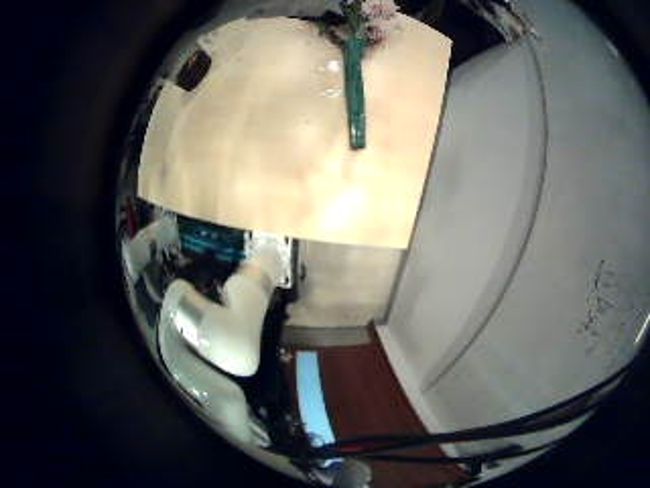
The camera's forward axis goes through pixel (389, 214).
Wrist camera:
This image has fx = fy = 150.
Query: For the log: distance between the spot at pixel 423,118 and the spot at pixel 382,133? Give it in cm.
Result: Best guess: 12.7 cm.
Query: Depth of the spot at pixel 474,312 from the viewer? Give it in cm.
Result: Estimated at 61.9 cm.
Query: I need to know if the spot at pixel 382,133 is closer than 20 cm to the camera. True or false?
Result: false
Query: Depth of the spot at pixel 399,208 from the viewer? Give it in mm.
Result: Around 403 mm.
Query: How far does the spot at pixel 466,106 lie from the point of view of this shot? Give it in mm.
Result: It's 835 mm away.
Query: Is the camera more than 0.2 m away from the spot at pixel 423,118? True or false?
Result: true
